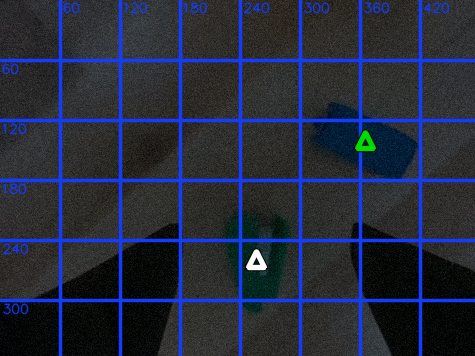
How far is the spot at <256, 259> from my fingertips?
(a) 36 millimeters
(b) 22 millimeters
(b)
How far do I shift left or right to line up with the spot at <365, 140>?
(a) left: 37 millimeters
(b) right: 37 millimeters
(b)
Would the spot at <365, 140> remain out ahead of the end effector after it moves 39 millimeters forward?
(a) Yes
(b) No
(b)
